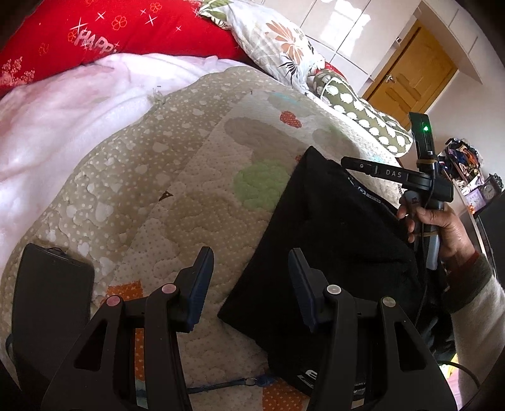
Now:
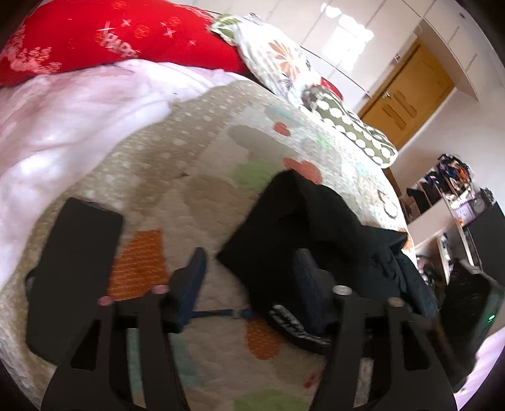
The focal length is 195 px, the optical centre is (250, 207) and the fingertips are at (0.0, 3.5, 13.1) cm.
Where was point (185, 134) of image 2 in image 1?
[167, 135]
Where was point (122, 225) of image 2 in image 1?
[92, 277]
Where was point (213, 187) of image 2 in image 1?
[207, 210]
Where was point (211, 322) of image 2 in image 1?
[219, 394]
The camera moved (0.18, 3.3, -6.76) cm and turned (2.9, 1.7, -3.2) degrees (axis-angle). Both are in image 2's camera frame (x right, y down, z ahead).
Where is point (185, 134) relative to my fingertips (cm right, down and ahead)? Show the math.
In image 1: (167, 135)
Lens distortion: significant, but it mostly cancels in the depth
Without the rotation = (167, 135) rotated by (-2.9, -1.7, 3.2) degrees = (166, 141)
Disparity in x = 166 - 185 = -19 px
Pixels from centre = 166 - 250 = -84 px
Depth = (focal length * move right - pixels from centre * move ahead) / disparity = (195 * 0.18 - (-84) * (-6.76)) / (-19) = (35.1 - 567.84) / (-19) = -532.74 / (-19) = 28.0 cm
Right of the camera ≈ -10.3 cm
Down from the camera ≈ -11.5 cm
Offset = (right, down, depth) - fingertips = (-10.3, -11.5, 28.0) - (0.0, 3.5, 13.1) = (-10.3, -15.0, 14.9) cm
Between the fingers? no
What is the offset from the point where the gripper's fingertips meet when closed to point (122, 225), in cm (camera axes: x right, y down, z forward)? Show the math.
In image 1: (92, 277)
Lens distortion: too large to triangulate
Estimated depth ≈ 16.2 cm
Right of the camera ≈ -12.5 cm
Down from the camera ≈ 1.8 cm
Offset = (right, down, depth) - fingertips = (-12.5, 1.8, 16.2) - (0.0, 3.5, 13.1) = (-12.5, -1.7, 3.1) cm
Between the fingers? no
